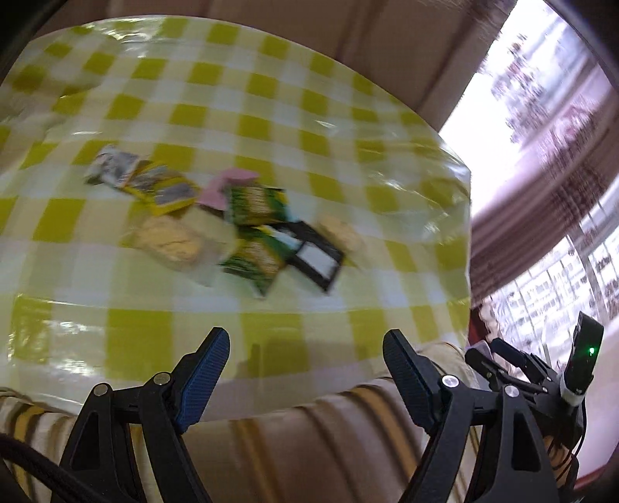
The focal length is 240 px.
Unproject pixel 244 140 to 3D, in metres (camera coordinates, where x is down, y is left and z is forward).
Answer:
(-0.191, 0.092, 0.318)

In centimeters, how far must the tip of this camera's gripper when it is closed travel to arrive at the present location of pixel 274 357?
7.2

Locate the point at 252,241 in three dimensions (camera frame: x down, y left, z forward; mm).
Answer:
(-23, 48, 211)

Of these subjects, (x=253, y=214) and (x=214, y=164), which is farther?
(x=214, y=164)

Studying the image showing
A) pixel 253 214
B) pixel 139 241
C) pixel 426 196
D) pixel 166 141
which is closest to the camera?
pixel 139 241

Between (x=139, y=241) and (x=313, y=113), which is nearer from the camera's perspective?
(x=139, y=241)

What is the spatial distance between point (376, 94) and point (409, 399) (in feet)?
2.014

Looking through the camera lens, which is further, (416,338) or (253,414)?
(416,338)

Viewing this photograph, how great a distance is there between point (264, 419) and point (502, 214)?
1.246 metres

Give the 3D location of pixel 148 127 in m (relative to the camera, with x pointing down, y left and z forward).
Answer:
(-0.199, 0.224, 0.242)

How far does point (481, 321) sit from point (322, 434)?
6.634 ft

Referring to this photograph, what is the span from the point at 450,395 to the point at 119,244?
9.55 inches

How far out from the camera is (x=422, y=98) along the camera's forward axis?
41.6cm

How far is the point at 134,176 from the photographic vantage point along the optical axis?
193 mm

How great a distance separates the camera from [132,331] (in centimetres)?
14.0

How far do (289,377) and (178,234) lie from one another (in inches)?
5.99

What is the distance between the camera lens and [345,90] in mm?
421

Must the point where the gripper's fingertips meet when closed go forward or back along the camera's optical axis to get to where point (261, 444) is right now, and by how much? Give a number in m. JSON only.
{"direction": "back", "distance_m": 0.031}

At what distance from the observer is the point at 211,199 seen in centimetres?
21.2

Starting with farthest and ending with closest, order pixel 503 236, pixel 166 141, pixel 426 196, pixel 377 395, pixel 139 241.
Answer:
pixel 503 236 → pixel 426 196 → pixel 166 141 → pixel 139 241 → pixel 377 395

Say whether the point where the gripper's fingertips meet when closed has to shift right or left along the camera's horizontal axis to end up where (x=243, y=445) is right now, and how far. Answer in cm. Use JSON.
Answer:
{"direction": "left", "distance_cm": 3.3}

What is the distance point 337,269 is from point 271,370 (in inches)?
4.93

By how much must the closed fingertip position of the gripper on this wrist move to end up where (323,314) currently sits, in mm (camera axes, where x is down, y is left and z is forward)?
(12, -18, 100)

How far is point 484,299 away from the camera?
4.564 feet

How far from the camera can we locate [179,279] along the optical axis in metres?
0.179

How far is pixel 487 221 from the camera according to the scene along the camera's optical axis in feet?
2.932

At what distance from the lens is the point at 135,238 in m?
0.171
